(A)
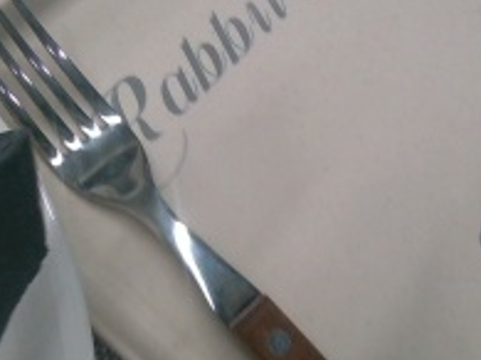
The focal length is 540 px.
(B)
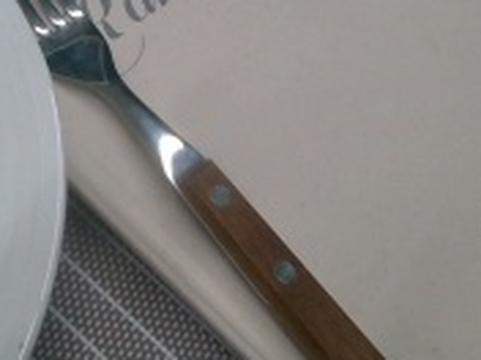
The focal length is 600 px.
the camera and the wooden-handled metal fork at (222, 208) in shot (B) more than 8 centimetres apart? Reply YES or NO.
YES
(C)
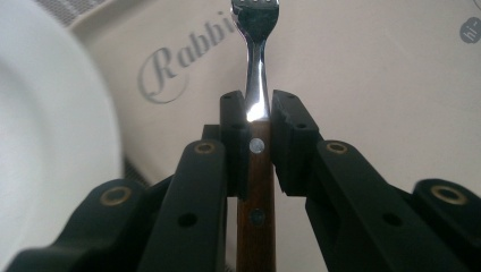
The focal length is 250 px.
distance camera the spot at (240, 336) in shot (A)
13.4 centimetres
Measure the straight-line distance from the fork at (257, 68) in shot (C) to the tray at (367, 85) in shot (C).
10.2 centimetres
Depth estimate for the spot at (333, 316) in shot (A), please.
14.9 centimetres
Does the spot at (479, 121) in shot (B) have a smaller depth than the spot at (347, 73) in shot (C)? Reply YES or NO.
NO
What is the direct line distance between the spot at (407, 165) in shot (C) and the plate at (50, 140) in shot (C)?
20.9 centimetres
